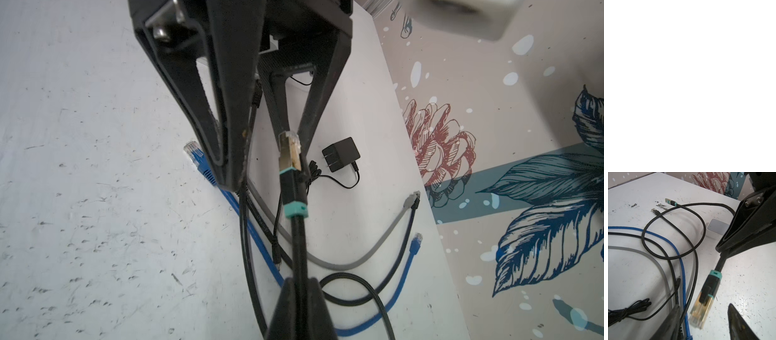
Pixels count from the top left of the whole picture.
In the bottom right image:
From the viewpoint of this photo, the switch seen at <716, 228> is 30 centimetres away.
To point straight at the switch seen at <716, 228>, the robot's hand shifts in its camera picture up.
The switch seen at <716, 228> is positioned to the gripper's right.
